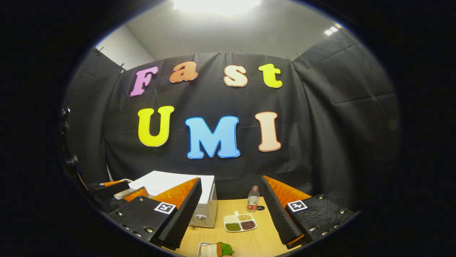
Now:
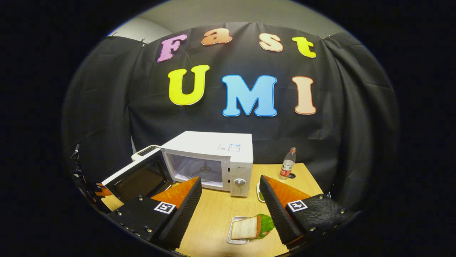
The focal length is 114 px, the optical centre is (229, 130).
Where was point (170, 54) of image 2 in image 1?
[141, 89]
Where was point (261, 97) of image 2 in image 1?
[223, 139]
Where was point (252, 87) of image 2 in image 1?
[214, 129]
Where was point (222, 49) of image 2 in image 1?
[187, 87]
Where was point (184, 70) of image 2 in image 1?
[152, 110]
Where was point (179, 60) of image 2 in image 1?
[149, 97]
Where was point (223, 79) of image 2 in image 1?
[187, 122]
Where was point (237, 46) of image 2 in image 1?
[202, 83]
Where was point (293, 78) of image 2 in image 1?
[256, 115]
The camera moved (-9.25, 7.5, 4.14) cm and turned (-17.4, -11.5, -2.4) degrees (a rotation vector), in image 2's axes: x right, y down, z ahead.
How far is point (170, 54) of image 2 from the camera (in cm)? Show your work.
In image 1: (141, 89)
Lens distortion: too large to triangulate
Depth by eye ~ 61.9 cm
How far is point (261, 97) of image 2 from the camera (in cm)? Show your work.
In image 1: (223, 139)
Lens distortion: too large to triangulate
Depth by eye ~ 66.7 cm
